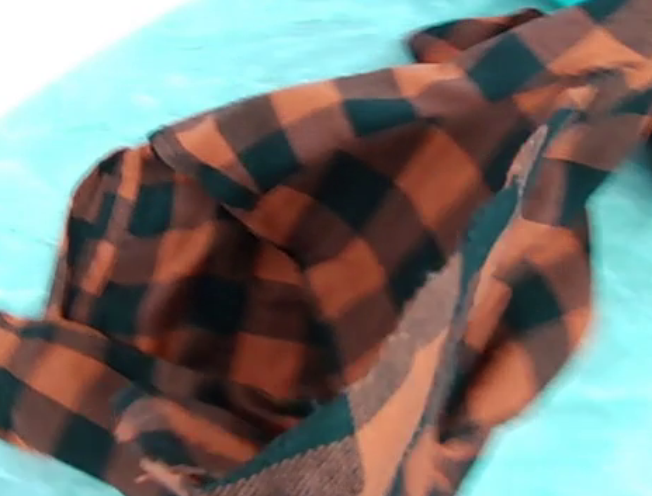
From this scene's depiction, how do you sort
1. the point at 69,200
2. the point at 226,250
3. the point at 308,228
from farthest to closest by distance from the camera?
the point at 69,200
the point at 226,250
the point at 308,228

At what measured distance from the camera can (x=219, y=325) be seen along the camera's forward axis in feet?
1.193

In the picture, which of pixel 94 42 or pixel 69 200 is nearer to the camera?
pixel 69 200

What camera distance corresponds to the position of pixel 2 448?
1.089ft

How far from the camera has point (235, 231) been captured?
14.77 inches

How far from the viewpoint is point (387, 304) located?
32.4cm

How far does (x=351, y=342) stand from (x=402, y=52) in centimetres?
27.2

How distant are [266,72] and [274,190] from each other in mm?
191

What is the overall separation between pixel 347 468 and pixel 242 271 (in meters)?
0.294

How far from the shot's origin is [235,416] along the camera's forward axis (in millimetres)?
324

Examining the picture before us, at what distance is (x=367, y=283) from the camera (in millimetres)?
329

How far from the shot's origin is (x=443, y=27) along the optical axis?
0.475 metres

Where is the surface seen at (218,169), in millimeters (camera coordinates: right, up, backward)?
(-60, 44, -325)

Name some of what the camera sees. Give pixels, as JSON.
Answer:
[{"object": "shirt", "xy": [361, 249]}]

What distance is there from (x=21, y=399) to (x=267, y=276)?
180mm

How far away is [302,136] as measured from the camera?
307 millimetres

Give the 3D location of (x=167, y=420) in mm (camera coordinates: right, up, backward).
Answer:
(-88, -96, -314)

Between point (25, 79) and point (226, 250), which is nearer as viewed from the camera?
point (226, 250)
